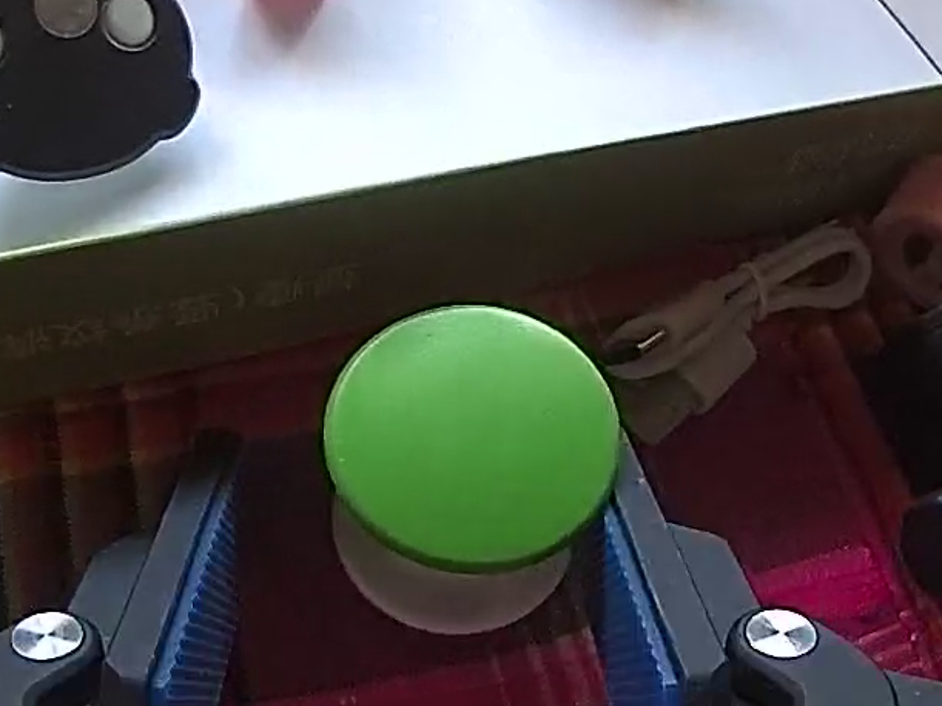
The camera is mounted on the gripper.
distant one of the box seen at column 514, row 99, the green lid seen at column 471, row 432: The box.
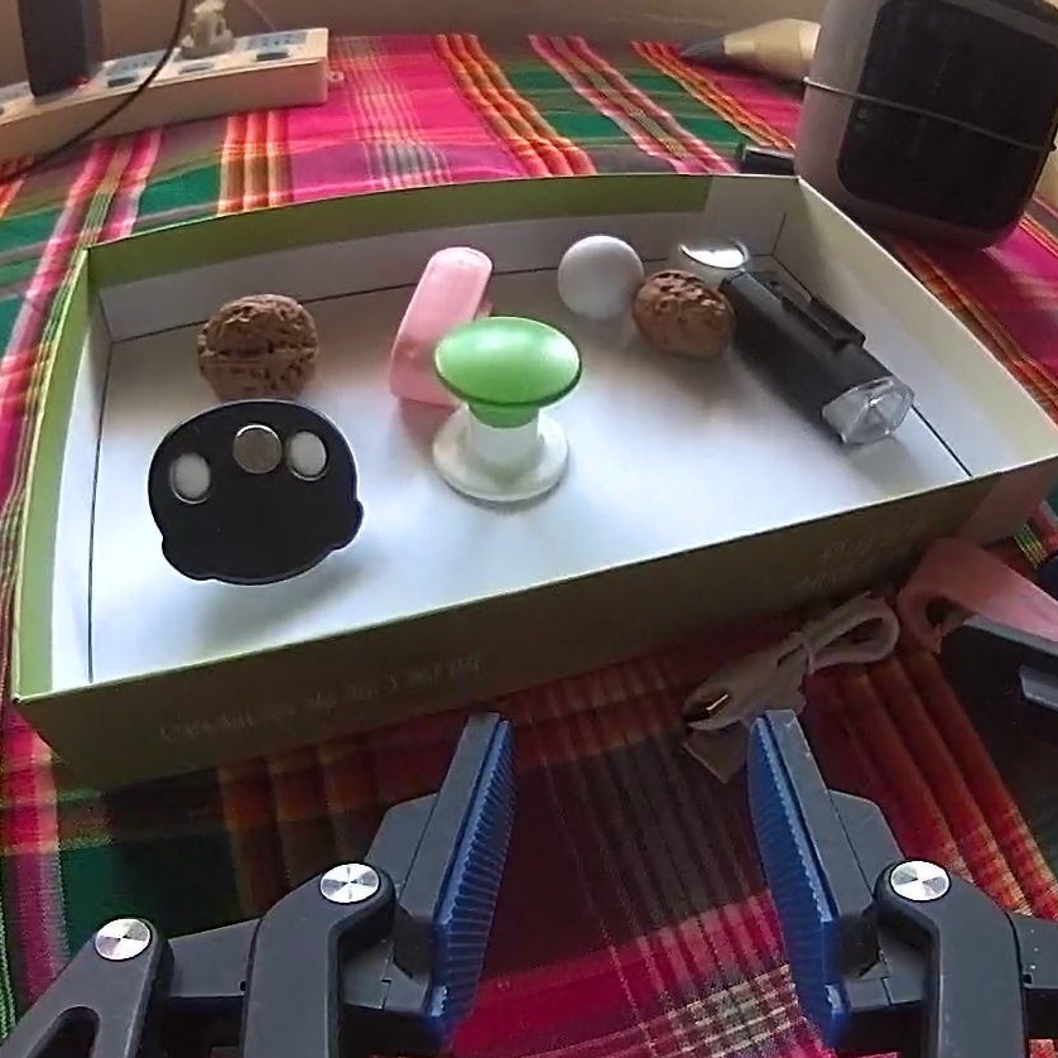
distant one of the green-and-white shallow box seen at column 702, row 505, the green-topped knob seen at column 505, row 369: The green-and-white shallow box.
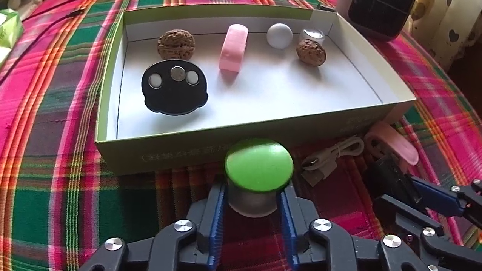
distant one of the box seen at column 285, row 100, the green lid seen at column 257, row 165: The box.
